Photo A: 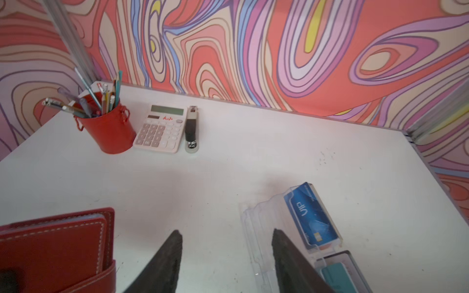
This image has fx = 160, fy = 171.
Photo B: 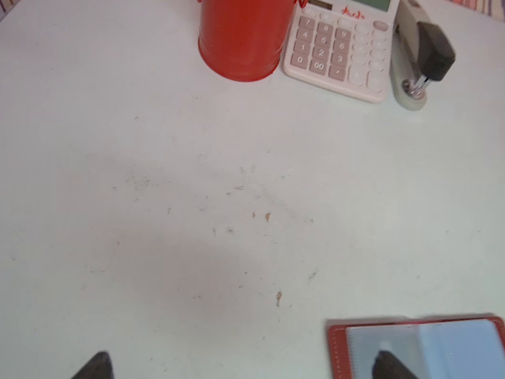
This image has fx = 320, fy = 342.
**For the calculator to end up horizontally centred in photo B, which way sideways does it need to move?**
left

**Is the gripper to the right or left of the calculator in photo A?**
right

